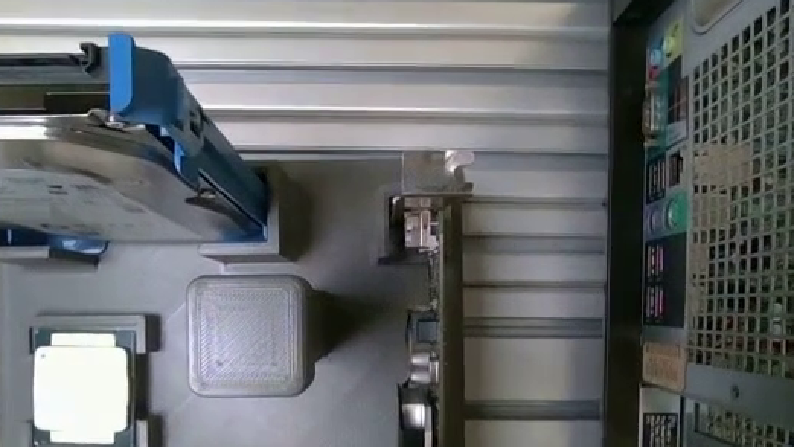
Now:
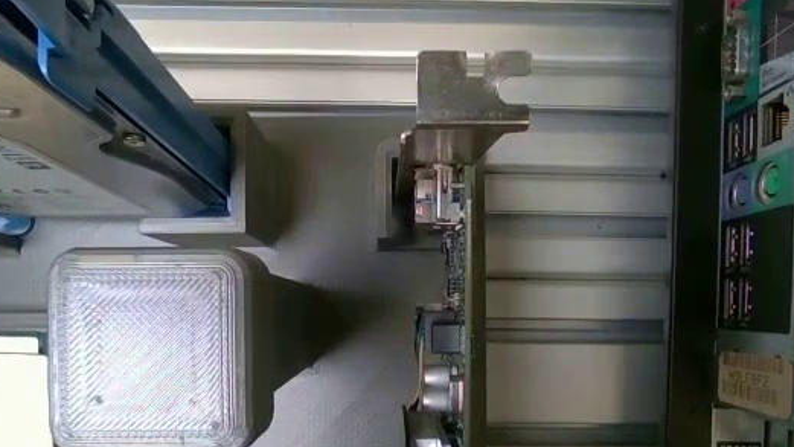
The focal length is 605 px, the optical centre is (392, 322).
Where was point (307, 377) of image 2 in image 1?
[323, 364]
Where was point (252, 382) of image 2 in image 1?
[304, 353]
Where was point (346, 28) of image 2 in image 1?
[353, 88]
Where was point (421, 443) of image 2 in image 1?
[410, 408]
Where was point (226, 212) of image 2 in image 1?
[262, 238]
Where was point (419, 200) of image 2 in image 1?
[408, 231]
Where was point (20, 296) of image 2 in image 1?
[99, 302]
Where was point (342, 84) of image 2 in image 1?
[349, 133]
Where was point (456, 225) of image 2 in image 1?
[433, 250]
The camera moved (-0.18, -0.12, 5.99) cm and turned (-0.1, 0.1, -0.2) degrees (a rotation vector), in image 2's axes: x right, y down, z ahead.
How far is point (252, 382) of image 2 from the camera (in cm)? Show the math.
Match in image 1: (304, 353)
Lens distortion: small
Without the rotation = (304, 353) rotated by (0.1, -0.1, 0.2) degrees = (303, 352)
Parallax in x = 303 - 252 = 51 px
Pixels from centre = 303 - 392 = -89 px
Depth = (focal length * move right - pixels from centre * move ahead) / parallax = (605 * (-0.18) - (-89) * 5.99) / 51 = (-108.9 - (-533.11)) / 51 = 424.21 / 51 = 8.3 cm
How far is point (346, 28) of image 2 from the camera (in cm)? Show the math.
Match in image 1: (353, 88)
Lens distortion: small
Without the rotation = (353, 88) rotated by (0.1, -0.1, 0.2) degrees = (353, 87)
Parallax in y = 87 - 28 = 59 px
Pixels from centre = 87 - 322 = -235 px
Depth = (focal length * move down - pixels from centre * move ahead) / parallax = (605 * (-0.12) - (-235) * 5.99) / 59 = (-72.6 - (-1407.65)) / 59 = 1335.05 / 59 = 22.6 cm
